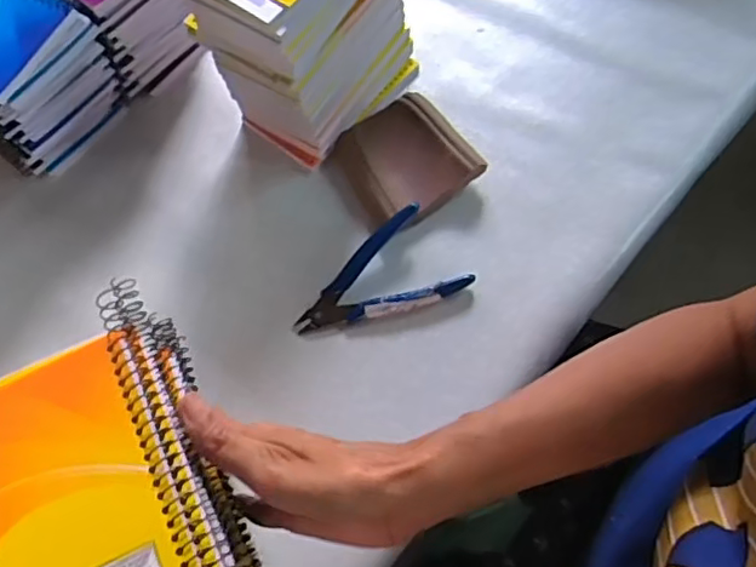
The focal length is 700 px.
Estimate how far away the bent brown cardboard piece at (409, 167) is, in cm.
51.8
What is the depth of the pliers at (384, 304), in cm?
48.2
